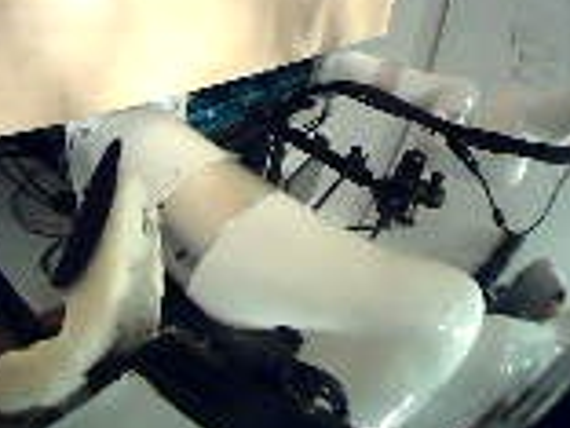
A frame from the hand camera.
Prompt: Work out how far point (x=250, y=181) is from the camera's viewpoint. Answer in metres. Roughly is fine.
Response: 0.20 metres

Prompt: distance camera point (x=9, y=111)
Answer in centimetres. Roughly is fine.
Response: 11 centimetres

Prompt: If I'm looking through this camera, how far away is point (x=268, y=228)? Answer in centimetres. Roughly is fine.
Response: 17 centimetres

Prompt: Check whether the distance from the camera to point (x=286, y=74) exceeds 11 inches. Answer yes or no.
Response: yes

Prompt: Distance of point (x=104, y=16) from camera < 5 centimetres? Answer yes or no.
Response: no

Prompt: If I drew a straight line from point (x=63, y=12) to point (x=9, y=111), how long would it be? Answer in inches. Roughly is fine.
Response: 3 inches

